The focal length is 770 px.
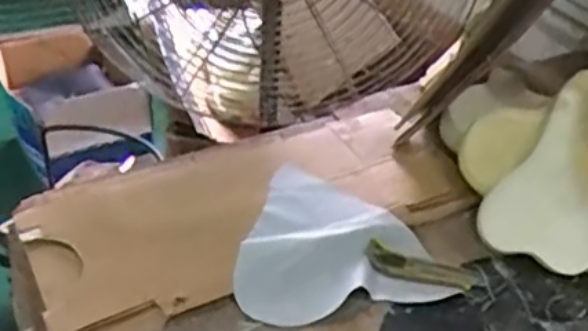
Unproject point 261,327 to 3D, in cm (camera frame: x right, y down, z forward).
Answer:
(-3.9, 19.4, 92.2)

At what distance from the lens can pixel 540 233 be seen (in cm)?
99.6

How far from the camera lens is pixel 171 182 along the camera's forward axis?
3.652 ft

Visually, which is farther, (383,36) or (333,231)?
(383,36)

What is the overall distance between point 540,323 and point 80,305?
0.573m

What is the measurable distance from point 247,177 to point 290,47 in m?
0.363

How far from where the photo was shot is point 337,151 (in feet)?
3.892

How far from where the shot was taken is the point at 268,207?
104.6 cm

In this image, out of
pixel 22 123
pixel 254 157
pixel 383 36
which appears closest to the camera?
pixel 254 157

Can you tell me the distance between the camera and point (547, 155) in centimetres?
101.7

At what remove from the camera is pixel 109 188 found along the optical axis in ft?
3.638

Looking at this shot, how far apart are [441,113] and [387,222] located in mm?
225

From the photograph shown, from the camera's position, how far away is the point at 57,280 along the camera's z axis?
1.010 metres

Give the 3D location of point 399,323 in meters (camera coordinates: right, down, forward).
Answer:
(0.128, 0.191, 0.931)

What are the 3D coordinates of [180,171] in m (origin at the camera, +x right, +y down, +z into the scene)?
(-0.166, 0.009, 1.134)

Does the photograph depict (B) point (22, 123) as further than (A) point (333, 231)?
Yes

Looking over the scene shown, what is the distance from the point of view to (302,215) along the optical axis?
1.040 metres

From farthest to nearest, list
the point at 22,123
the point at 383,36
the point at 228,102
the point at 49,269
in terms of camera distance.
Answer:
the point at 22,123 > the point at 228,102 > the point at 383,36 > the point at 49,269

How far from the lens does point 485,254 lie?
1.013m

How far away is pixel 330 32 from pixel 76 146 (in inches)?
44.60

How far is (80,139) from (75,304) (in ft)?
4.135

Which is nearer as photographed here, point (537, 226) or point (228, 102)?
point (537, 226)

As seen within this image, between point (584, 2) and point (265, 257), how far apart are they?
0.959 metres
